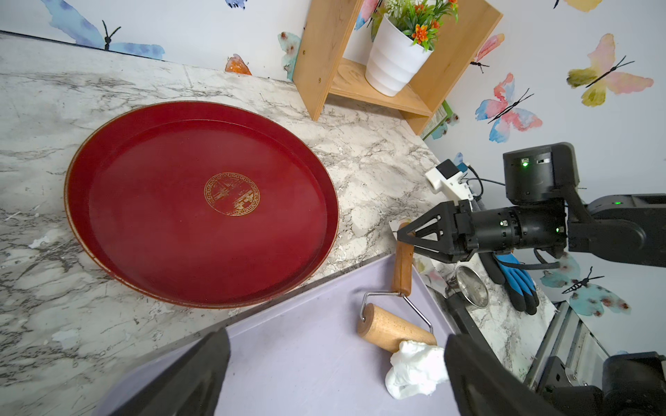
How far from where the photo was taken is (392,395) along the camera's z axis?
26.9cm

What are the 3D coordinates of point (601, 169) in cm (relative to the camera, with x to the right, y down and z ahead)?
(56.4, -8.6, 49.4)

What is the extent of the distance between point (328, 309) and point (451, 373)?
0.217 meters

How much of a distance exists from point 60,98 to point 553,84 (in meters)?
0.883

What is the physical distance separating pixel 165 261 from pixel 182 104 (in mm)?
221

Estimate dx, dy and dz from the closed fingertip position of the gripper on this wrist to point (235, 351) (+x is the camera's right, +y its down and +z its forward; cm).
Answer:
(-9.9, 7.7, 13.2)

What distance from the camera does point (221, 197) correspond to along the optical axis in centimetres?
31.0

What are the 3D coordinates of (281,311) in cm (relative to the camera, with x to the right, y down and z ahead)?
(-6.3, 10.6, 26.6)

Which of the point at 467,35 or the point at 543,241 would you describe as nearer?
the point at 543,241

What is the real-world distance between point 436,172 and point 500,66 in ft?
1.499

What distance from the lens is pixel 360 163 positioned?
503 millimetres

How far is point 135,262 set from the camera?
231 millimetres

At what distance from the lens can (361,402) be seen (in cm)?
25.3

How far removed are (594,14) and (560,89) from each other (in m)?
0.127

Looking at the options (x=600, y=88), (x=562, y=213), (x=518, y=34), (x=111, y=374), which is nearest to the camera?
(x=111, y=374)

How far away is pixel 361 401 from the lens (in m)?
0.253

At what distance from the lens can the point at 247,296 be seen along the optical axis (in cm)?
25.7

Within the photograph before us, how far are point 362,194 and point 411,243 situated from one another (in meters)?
0.151

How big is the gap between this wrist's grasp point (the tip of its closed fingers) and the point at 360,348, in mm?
218

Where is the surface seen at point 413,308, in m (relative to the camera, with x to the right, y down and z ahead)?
(0.114, 0.132, 0.341)

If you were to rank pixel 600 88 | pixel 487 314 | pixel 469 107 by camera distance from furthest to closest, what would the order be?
1. pixel 469 107
2. pixel 600 88
3. pixel 487 314

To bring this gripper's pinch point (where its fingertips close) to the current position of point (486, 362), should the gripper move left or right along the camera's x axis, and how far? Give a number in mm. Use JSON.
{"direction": "right", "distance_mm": 48}

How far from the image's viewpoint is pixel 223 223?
291 mm

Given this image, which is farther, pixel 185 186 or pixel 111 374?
pixel 185 186

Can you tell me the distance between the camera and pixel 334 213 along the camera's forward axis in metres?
0.360

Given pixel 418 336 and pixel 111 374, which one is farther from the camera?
pixel 418 336

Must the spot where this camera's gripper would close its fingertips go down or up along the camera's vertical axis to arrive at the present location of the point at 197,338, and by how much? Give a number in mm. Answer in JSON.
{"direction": "down", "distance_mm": 63}
